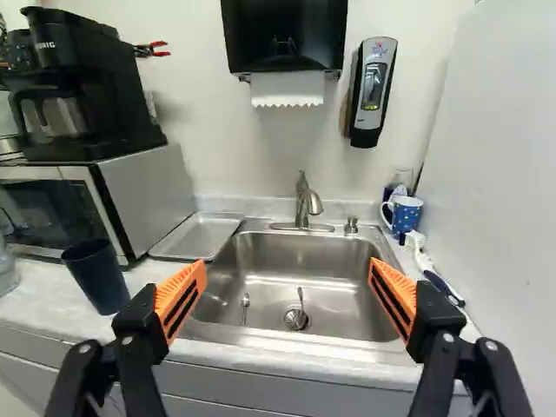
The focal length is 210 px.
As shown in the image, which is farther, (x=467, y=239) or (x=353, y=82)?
(x=353, y=82)

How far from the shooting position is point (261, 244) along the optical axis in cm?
77.7

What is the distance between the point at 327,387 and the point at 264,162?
698 millimetres

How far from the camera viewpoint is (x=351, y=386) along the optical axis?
14.59 inches

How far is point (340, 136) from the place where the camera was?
0.73 m

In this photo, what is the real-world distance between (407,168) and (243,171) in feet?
1.98

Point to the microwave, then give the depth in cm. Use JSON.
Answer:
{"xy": [56, 207], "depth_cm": 51.6}

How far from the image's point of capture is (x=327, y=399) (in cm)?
39.6

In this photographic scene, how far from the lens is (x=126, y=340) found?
0.10 m

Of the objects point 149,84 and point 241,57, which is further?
point 149,84

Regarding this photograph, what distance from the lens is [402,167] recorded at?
0.73 meters

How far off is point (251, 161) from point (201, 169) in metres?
0.21

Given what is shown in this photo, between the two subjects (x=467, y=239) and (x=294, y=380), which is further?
(x=467, y=239)

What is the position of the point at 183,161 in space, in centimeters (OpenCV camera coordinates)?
(-38.0, -21.1, 77.3)

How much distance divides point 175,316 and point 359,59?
72.5cm

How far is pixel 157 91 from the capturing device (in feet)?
2.41

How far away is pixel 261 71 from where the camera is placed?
19.27 inches

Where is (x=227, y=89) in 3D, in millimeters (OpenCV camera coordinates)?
(-199, -442, 707)
